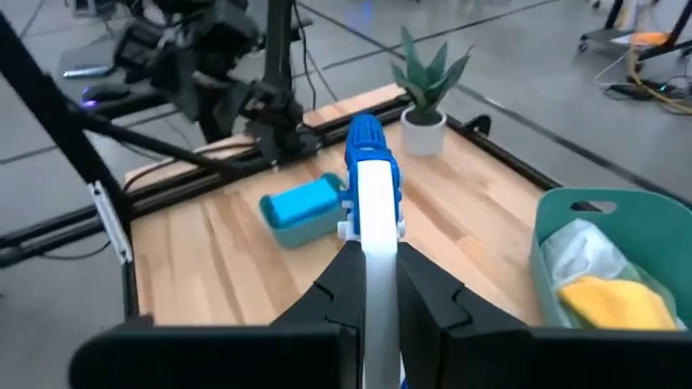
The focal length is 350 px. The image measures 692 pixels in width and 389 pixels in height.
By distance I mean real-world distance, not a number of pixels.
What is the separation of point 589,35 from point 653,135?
143.4 cm

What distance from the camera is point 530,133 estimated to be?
234.5cm

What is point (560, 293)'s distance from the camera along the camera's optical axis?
0.444 m

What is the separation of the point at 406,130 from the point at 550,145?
1.897 metres

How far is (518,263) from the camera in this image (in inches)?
22.01

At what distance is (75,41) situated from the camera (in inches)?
148.08

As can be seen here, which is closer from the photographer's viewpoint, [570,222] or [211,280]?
[570,222]

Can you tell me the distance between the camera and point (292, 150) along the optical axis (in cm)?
79.1

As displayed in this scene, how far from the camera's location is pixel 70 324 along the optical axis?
1515mm

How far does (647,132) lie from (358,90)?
2045 mm

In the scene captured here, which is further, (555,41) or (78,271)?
(555,41)

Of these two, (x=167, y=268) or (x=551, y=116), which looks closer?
(x=167, y=268)

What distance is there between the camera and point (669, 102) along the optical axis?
2416 mm

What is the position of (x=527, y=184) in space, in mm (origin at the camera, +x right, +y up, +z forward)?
(357, 25, 692)

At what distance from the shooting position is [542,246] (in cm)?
54.5

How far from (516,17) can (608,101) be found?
6.362ft

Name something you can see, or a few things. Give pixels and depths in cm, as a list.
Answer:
- blue nozzle [363,136]: 12.9 cm

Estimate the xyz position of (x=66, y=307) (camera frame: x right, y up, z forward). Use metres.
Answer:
(-1.269, -0.502, 1.582)
